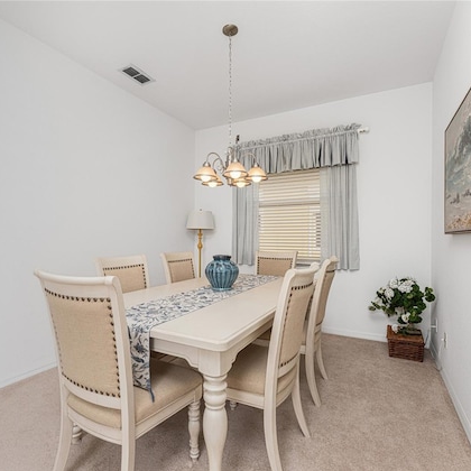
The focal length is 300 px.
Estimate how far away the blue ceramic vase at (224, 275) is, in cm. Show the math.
Opposite edges: (222, 254), (222, 291)
Physical span ≈ 24.9 cm
Span in pixels = 291 − 254 = 37 px
Depth = focal length × physical span ÷ span in pixels = 300 × 24.9 ÷ 37 = 201.9 cm
